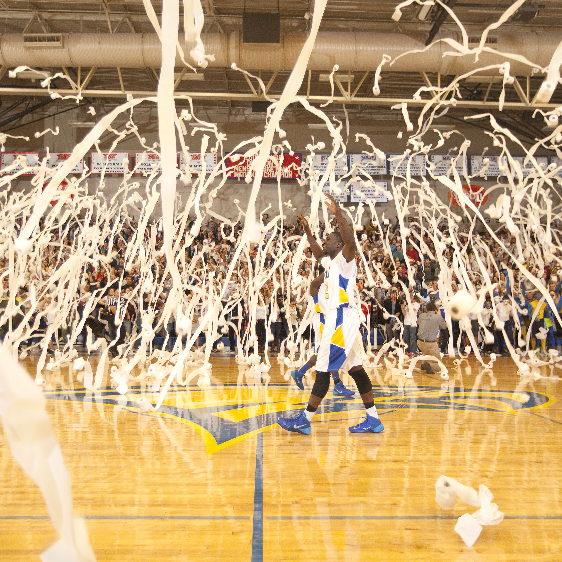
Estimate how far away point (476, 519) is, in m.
2.154
